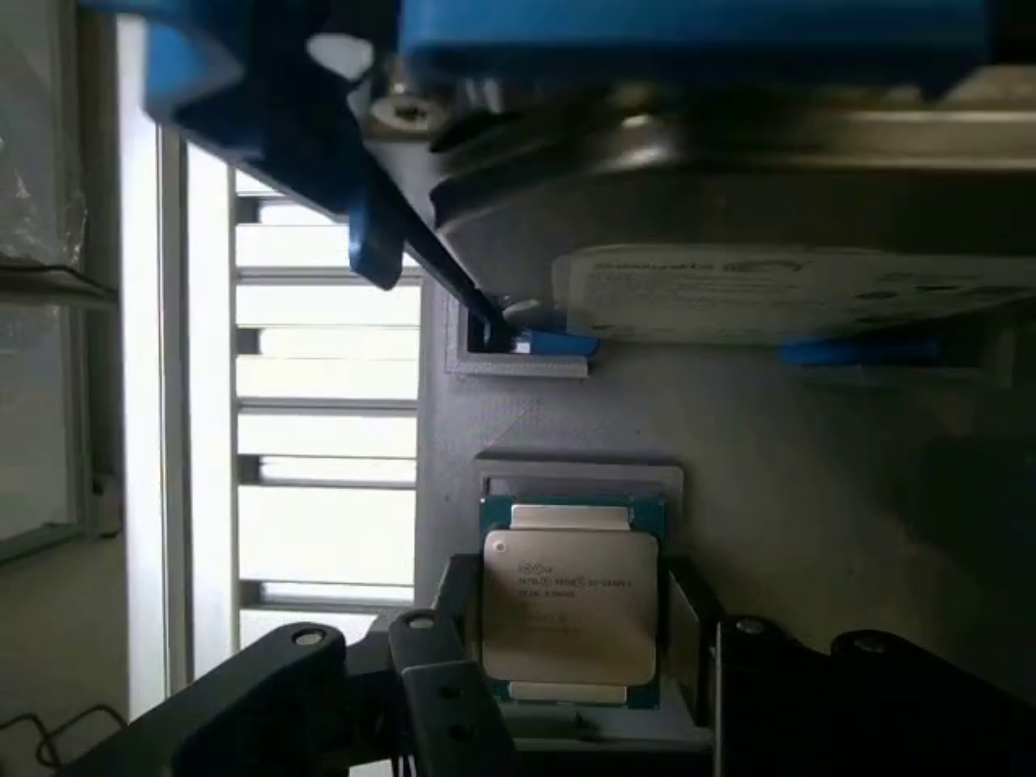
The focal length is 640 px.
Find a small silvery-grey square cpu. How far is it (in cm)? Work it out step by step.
Pixel: (570, 598)
Opposite edges: (568, 683), (572, 531)
Size in the image = √((572 - 568)² + (683 - 531)²) = 152 px
True size ≈ 3.3 cm
Depth = focal length · true size / size in the image = 640 · 3.3 / 152 = 13.9 cm
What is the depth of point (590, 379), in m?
0.181
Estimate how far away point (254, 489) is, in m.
0.200
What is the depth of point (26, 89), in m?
0.904
